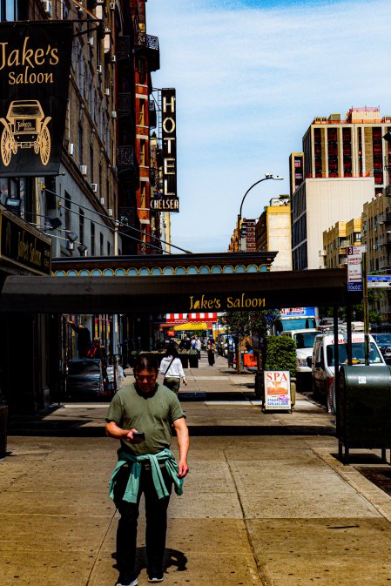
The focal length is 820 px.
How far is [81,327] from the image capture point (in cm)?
3054

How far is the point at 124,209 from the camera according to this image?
5852cm

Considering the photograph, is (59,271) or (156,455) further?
(59,271)

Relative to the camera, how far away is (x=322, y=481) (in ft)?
36.2

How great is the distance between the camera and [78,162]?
110 feet

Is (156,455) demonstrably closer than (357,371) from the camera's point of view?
Yes

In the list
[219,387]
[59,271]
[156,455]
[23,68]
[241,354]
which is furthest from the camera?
[241,354]

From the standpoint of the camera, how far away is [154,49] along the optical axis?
77.5 metres

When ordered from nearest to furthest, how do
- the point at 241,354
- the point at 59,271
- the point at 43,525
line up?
the point at 43,525
the point at 59,271
the point at 241,354

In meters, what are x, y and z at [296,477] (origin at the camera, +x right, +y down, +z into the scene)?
(1.39, 2.55, 11.34)

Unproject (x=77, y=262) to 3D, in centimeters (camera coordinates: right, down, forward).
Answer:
(-385, -100, 2696)

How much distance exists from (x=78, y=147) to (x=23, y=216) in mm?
11978

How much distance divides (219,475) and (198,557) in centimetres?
424

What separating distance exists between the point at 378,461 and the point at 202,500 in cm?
394

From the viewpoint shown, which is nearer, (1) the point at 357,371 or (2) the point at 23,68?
(1) the point at 357,371

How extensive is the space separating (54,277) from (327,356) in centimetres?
1074

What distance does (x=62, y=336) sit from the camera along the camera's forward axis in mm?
26245

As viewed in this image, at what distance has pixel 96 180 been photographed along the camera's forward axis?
40.2 metres

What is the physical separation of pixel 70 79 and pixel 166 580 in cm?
2654

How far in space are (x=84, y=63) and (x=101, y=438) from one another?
79.6ft

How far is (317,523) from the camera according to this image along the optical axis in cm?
859

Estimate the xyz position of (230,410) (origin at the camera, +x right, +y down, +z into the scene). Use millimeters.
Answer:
(935, 3155, 22076)

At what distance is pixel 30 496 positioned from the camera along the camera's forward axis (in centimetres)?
1005
